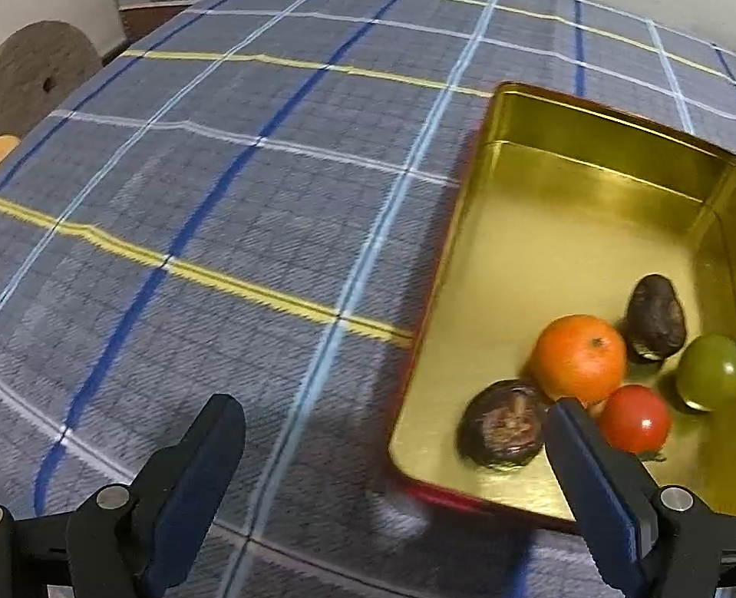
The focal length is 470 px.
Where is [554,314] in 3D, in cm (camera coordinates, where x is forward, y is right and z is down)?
(21.7, 9.1, 0.8)

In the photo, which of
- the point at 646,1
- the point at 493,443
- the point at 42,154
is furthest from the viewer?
the point at 646,1

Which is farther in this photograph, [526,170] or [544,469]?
[526,170]

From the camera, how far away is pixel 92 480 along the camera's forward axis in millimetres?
173

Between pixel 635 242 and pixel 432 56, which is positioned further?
pixel 432 56

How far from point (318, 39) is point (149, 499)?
1.370ft

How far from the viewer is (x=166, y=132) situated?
31.0 cm

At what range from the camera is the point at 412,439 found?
0.610ft

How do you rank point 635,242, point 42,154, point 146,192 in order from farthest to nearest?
point 42,154, point 146,192, point 635,242

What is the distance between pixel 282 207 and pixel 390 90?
141 mm

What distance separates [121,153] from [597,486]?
1.128 ft

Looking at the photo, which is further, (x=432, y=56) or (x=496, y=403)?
(x=432, y=56)

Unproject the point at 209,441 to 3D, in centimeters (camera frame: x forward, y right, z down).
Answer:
(9.3, -3.3, 3.0)

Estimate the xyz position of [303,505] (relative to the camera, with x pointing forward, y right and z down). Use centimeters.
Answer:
(17.1, -2.6, 8.1)

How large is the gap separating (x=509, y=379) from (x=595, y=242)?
103mm

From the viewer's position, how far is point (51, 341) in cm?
21.3

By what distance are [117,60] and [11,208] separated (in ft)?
0.711

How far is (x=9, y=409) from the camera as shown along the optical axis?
18.9cm

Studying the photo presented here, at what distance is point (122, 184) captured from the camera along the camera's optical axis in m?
0.279

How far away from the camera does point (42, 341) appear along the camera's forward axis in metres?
0.212

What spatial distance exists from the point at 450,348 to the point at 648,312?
9.3 cm

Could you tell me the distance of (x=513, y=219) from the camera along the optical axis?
0.827 ft

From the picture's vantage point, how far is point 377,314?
22.2 centimetres
